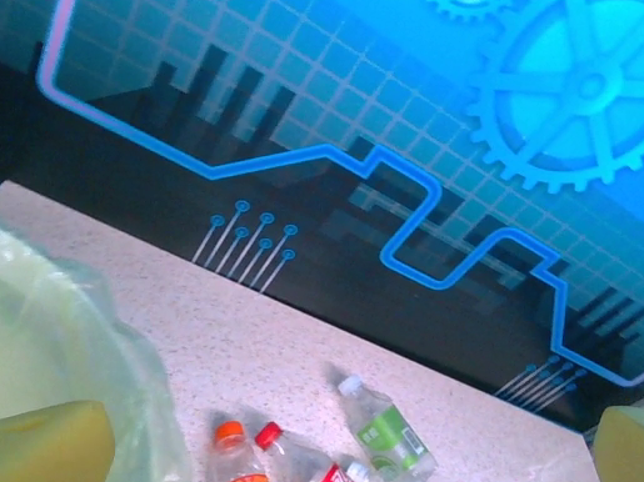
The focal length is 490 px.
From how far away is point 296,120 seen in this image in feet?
1.913

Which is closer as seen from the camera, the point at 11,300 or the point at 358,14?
the point at 11,300

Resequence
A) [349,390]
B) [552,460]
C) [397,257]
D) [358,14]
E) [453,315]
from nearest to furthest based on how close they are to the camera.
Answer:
[358,14] → [349,390] → [397,257] → [453,315] → [552,460]

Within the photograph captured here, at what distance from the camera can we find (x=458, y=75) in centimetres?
54.6

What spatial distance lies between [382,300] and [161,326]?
0.328 meters

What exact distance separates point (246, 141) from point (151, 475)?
46.5cm

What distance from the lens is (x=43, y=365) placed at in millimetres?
251

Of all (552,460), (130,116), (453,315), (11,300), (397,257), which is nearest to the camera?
(11,300)

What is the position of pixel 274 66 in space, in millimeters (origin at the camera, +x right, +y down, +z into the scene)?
(-52, -193, 545)

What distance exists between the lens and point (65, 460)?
0.268 ft

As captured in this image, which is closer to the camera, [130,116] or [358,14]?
[358,14]

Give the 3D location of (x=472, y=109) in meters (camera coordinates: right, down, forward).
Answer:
(0.177, -0.156, 0.569)

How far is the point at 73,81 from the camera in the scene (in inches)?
22.05

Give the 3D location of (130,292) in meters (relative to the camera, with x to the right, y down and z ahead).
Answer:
(-0.239, 0.065, 0.617)

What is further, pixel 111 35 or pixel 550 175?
pixel 550 175

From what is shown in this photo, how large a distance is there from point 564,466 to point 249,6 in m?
0.897

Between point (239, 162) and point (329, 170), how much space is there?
0.113 meters

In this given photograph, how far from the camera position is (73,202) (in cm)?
65.7

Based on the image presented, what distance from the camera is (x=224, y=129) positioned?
0.591 meters

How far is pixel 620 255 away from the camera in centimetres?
69.6

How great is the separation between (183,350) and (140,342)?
393mm

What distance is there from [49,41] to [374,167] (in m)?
0.387

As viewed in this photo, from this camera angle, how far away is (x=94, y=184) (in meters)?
0.640
